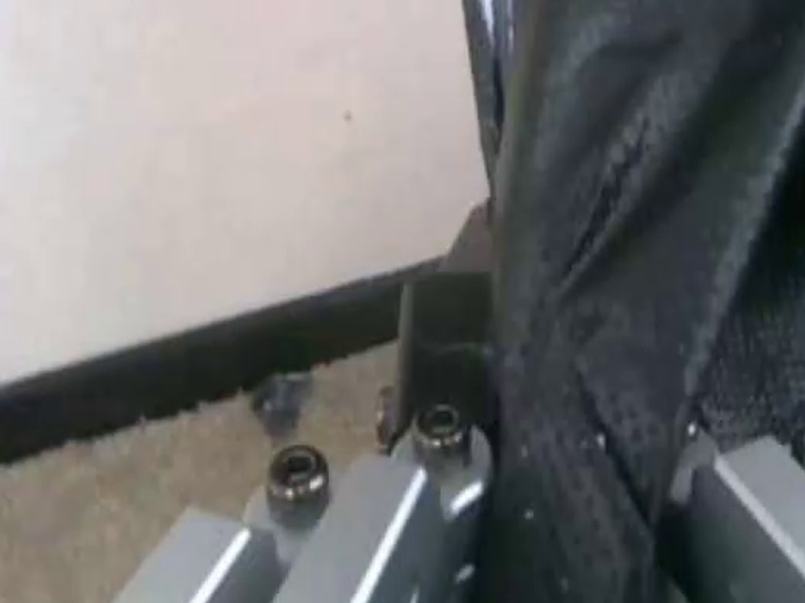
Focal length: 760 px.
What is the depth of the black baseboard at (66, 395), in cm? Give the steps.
Actual size ≈ 4.8 cm
Edges: (58, 369), (80, 439)
Size in pixels = √((80 − 58)² + (439 − 369)²) = 73 px
Distance = focal length × actual size ÷ size in pixels = 760 × 4.8 ÷ 73 = 50.0 cm
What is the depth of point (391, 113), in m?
0.506
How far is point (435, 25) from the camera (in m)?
0.481
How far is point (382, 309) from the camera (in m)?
0.591
